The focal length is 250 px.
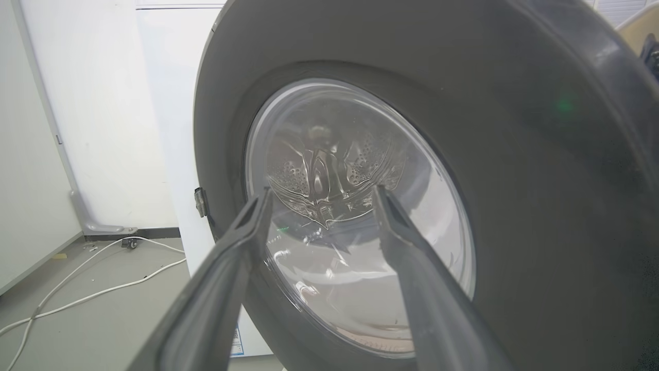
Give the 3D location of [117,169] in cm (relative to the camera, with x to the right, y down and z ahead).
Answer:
(-82.5, -3.9, 97.9)

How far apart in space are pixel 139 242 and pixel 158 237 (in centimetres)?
7.2

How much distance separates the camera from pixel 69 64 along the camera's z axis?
82.4cm

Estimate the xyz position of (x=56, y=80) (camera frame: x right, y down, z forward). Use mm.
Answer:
(-948, -346, 840)

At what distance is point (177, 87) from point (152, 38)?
0.07 m

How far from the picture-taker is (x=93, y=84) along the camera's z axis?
858 mm

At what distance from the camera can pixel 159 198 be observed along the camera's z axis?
1.04m

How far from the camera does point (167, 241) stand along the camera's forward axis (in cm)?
108.3

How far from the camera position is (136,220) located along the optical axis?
106.7 centimetres

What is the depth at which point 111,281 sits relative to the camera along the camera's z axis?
33.91 inches

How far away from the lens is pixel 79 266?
0.92 m

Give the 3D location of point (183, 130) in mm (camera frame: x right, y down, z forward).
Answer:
(-226, -77, 395)

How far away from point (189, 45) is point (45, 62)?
0.92m

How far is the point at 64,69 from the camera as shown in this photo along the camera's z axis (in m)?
0.83

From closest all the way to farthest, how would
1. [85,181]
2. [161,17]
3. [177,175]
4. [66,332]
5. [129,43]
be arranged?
1. [161,17]
2. [177,175]
3. [66,332]
4. [129,43]
5. [85,181]

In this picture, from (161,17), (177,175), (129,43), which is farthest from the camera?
(129,43)

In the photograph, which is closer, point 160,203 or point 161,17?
point 161,17

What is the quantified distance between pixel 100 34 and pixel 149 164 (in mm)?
464

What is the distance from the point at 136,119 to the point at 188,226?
713mm

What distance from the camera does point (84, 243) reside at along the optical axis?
105.2cm

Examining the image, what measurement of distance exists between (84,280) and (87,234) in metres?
0.25

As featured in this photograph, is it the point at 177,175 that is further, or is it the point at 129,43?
the point at 129,43

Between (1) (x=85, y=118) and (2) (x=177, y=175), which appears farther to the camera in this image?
(1) (x=85, y=118)
